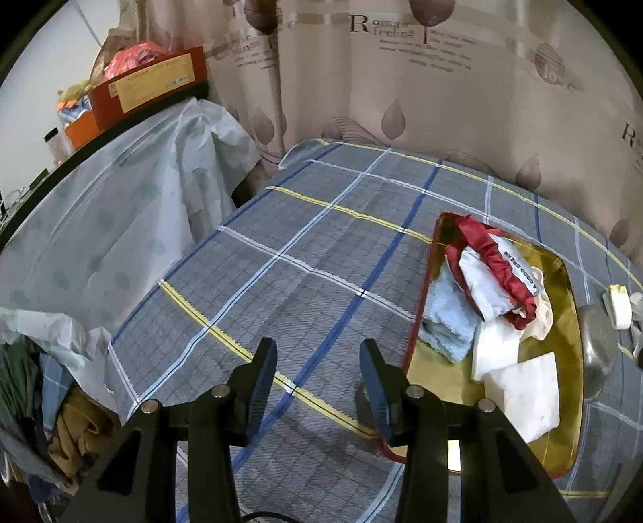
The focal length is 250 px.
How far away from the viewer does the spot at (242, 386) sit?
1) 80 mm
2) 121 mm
1) 80 mm
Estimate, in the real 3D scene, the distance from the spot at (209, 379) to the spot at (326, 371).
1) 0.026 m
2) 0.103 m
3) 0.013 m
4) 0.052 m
2) 0.103 m
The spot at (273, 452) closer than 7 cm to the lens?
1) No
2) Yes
1) No
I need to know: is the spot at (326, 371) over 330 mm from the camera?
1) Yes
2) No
2) No
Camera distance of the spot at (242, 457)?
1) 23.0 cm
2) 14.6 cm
2) 14.6 cm
